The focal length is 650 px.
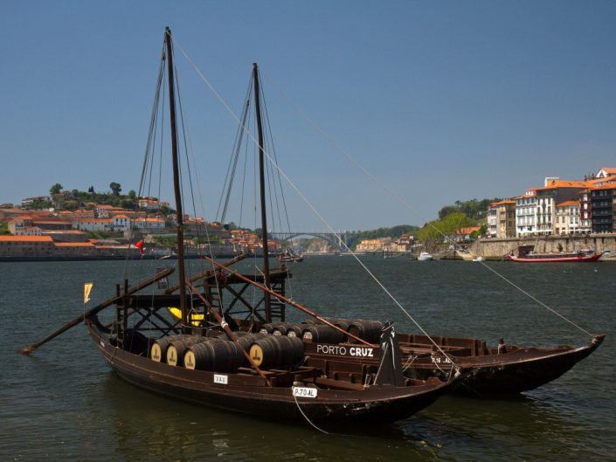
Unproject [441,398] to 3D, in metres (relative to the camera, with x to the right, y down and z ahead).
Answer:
(4.70, 5.90, 22.78)

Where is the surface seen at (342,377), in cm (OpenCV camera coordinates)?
(111, 466, 2064)

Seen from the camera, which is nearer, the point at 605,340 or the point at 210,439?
the point at 210,439

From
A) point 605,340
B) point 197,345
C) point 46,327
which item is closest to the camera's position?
point 197,345

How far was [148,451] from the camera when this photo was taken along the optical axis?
58.6ft

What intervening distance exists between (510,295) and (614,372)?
4261 cm

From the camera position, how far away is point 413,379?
19.7m

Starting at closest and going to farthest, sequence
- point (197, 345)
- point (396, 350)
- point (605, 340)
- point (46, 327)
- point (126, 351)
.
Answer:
point (396, 350), point (197, 345), point (126, 351), point (605, 340), point (46, 327)

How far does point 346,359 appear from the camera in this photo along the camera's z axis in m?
22.0

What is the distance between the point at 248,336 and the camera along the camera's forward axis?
70.8 feet

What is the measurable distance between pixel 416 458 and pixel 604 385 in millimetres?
11682

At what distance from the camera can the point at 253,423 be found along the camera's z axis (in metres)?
19.5

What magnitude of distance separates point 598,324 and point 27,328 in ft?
126

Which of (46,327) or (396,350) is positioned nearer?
(396,350)

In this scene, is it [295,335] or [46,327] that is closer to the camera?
[295,335]

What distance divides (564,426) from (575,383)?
239 inches

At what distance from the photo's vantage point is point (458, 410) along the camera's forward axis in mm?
21325

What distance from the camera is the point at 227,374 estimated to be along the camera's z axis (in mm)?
19747

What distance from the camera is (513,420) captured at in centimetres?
2013

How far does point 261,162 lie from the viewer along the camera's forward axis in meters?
32.9

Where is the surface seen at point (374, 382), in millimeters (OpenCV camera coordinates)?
(1810, 4144, 17690)

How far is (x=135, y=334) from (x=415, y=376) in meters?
13.2

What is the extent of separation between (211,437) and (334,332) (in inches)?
312
